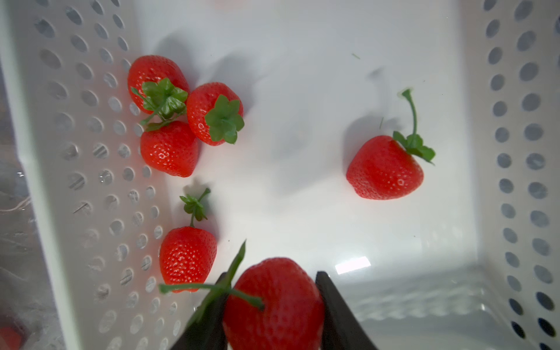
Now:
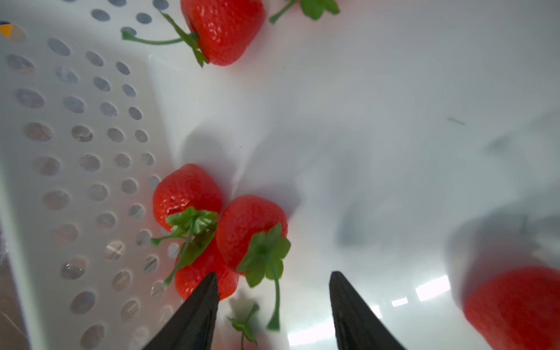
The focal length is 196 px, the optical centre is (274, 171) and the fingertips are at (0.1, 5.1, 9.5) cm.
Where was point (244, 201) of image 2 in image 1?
[212, 83]
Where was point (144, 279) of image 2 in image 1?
[113, 140]
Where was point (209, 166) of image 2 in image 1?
[179, 65]
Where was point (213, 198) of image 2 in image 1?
[183, 85]
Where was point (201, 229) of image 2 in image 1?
[169, 111]
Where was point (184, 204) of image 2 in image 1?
[160, 78]
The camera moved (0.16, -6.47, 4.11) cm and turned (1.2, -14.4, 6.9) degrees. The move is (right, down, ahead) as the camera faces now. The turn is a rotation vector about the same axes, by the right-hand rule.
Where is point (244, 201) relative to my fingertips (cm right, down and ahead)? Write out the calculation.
Match in image 1: (212, 83)
Lens distortion: small, but non-square pixels can throw off triangulation
Depth ≈ 10.4 cm
Right of the camera = (x - centre x) * depth / focal length = (244 - 274) * 10.4 / 196 = -1.6 cm
Down from the camera = (y - centre y) * depth / focal length = (201 - 171) * 10.4 / 196 = 1.6 cm
Offset = (right, down, depth) - fingertips = (-1.6, 1.6, 10.4) - (0.1, 5.1, 9.5) = (-1.7, -3.5, 0.9) cm
Is that point where the fingertips would close? no
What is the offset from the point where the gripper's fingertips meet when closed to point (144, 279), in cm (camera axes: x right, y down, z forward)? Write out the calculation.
Match in image 1: (113, 140)
Lens distortion: small, but non-square pixels can throw off triangulation
Depth ≈ 10.9 cm
Right of the camera ≈ -7.2 cm
Down from the camera ≈ 5.6 cm
Offset = (right, down, depth) - fingertips = (-7.2, 5.6, 10.9) - (0.1, 5.1, 9.5) = (-7.3, 0.5, 1.4) cm
Is that point where the fingertips would close? no
